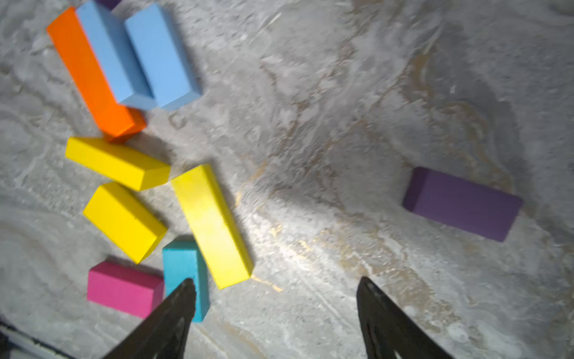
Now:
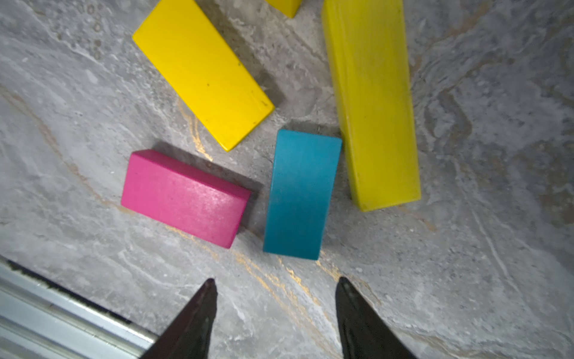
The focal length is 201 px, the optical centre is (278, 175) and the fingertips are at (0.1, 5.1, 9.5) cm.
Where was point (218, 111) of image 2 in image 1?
[129, 243]
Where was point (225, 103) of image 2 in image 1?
[132, 239]
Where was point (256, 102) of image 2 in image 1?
[147, 236]
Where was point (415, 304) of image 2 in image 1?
[286, 344]
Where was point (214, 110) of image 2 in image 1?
[127, 243]
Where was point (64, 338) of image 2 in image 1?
out of view
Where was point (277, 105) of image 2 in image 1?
[168, 228]
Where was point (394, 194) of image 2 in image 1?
[234, 277]
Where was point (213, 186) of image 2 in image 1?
[137, 283]
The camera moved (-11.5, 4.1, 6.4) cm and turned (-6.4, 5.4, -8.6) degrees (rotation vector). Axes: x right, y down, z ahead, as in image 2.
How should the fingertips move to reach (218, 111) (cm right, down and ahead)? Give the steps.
Match in image 1: (129, 243)
Lens distortion: small
With the camera's turn undone = (129, 243) rotated by (6.4, -5.4, 8.6) degrees = (94, 198)
Parallax in x = 94 - 218 = -124 px
Pixels from centre = 94 - 278 = -184 px
Depth = (focal length · move right - pixels from centre · move ahead) / parallax = (201 · (-11.5) - (-184) · 6.4) / (-124) = (-2311.5 - (-1177.6)) / (-124) = -1133.9 / (-124) = 9.1 cm
Right of the camera ≈ -2.7 cm
Down from the camera ≈ -2.7 cm
Offset = (right, down, depth) - fingertips = (-2.7, -2.7, 9.1) - (0.1, 5.1, 9.5) = (-2.8, -7.8, -0.4) cm
Between the fingers? no
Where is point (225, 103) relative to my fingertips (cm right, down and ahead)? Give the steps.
Match in image 1: (132, 239)
Lens distortion: small
With the camera's turn undone = (132, 239) rotated by (6.4, -5.4, 8.6) degrees = (98, 194)
Parallax in x = 98 - 225 = -127 px
Pixels from centre = 98 - 278 = -180 px
Depth = (focal length · move right - pixels from centre · move ahead) / parallax = (201 · (-11.5) - (-180) · 6.4) / (-127) = (-2311.5 - (-1152)) / (-127) = -1159.5 / (-127) = 9.1 cm
Right of the camera ≈ -2.4 cm
Down from the camera ≈ -3.0 cm
Offset = (right, down, depth) - fingertips = (-2.4, -3.0, 9.1) - (0.1, 5.1, 9.5) = (-2.5, -8.1, -0.4) cm
Between the fingers? no
